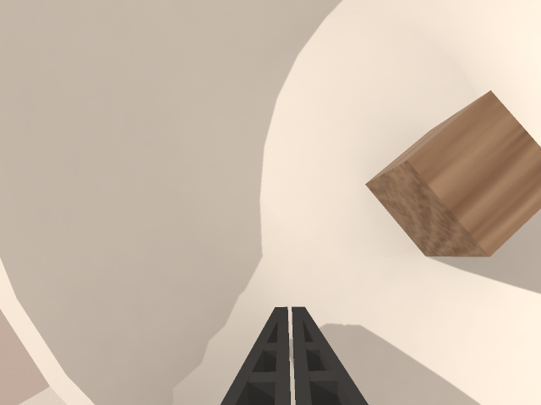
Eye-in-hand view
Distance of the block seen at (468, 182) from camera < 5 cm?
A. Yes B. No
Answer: B
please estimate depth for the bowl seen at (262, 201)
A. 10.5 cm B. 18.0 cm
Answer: A
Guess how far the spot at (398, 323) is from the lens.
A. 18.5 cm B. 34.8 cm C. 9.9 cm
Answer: C
